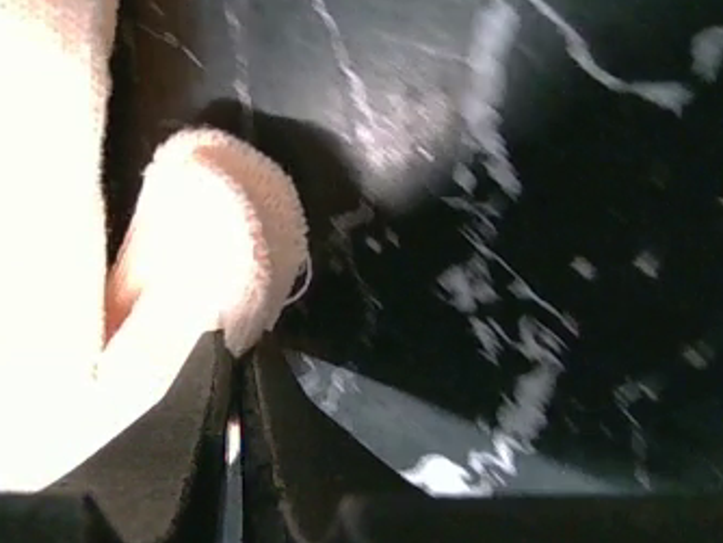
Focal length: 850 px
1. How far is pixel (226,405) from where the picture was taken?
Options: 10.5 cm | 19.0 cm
10.5 cm
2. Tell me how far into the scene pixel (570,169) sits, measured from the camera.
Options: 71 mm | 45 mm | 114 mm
114 mm
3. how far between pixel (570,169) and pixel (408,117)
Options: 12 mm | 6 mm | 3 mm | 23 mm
23 mm
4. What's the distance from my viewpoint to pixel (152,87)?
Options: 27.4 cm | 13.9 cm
13.9 cm
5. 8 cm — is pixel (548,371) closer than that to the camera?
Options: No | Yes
No
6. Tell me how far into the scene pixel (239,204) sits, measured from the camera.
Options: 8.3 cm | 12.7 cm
12.7 cm
